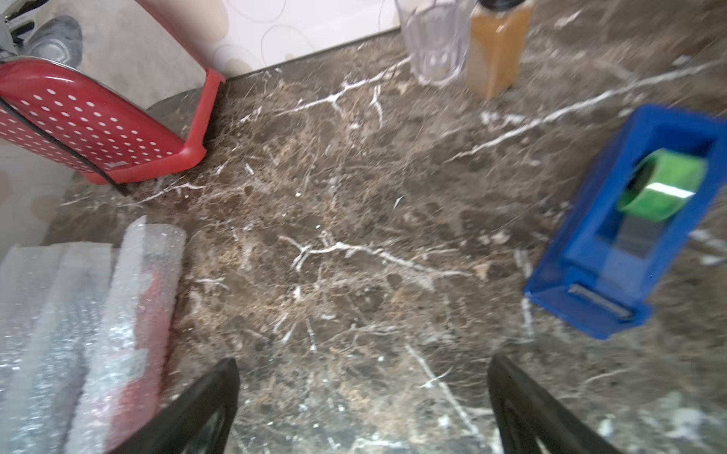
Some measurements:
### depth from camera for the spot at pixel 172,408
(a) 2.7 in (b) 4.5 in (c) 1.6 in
a

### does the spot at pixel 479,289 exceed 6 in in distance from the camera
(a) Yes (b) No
a

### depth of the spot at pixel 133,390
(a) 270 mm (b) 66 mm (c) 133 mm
a

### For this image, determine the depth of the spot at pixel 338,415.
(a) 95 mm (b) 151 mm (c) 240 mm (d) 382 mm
c

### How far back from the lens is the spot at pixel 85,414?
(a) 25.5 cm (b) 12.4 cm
a

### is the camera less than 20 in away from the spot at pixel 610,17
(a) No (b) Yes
b

